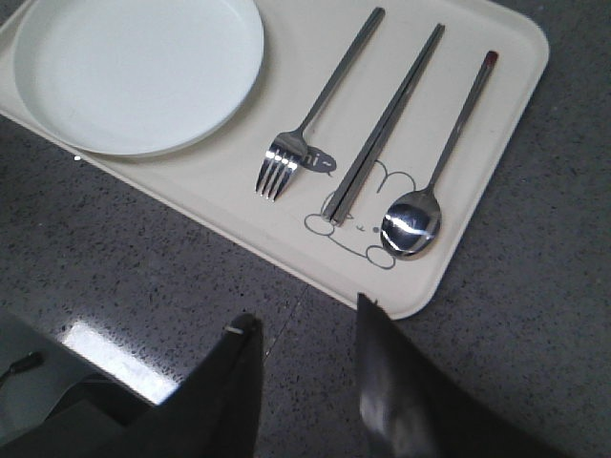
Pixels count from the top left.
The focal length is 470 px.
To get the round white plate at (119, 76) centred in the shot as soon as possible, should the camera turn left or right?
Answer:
left
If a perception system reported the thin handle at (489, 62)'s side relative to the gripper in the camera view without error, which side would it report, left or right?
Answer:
right
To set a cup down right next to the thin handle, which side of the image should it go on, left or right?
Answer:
right
